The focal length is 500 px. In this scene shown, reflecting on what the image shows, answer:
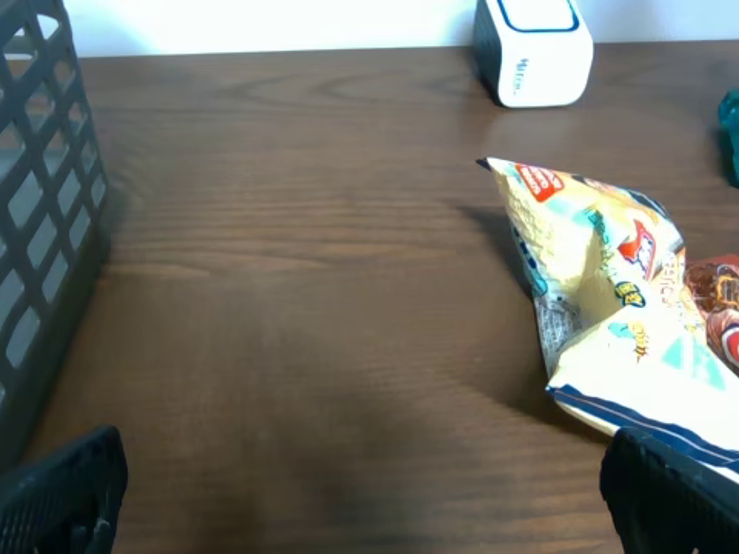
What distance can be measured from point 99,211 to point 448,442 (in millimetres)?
231

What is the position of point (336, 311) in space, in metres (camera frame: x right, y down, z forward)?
(-0.019, 0.020, 0.292)

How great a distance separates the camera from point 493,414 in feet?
0.820

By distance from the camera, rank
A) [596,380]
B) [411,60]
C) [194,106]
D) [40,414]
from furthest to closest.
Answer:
[411,60] > [194,106] > [40,414] > [596,380]

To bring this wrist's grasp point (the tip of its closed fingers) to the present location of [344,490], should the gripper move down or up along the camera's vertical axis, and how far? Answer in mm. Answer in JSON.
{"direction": "down", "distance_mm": 61}

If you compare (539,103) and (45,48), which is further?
(539,103)

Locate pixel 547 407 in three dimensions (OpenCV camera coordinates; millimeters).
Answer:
(90, 66, 254)

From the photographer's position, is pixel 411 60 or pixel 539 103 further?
pixel 411 60

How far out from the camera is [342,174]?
1.275ft

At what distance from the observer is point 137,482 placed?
0.715 feet

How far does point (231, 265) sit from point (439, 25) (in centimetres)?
40.8

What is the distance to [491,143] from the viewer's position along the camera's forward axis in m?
0.431

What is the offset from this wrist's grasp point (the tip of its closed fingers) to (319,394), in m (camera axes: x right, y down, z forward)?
(-0.023, 0.026, 0.158)

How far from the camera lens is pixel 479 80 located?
51.5 cm

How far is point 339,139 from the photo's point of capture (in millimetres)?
425

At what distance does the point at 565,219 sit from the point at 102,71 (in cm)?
48.1

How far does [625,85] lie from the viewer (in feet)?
1.710

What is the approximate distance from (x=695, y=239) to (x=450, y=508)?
268 millimetres

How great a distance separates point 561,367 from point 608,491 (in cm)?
9.3

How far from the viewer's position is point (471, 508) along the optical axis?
8.55 inches

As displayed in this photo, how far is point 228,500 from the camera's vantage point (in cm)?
21.5

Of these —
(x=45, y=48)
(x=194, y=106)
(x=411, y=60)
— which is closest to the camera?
(x=45, y=48)

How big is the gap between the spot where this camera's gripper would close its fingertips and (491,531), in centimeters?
14.8

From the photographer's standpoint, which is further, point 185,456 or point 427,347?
point 427,347

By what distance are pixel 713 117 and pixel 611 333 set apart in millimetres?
413

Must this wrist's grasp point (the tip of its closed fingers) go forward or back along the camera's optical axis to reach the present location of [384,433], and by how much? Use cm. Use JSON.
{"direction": "forward", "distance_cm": 14.5}

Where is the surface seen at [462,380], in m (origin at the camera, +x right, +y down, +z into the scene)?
(0.049, 0.055, 0.263)
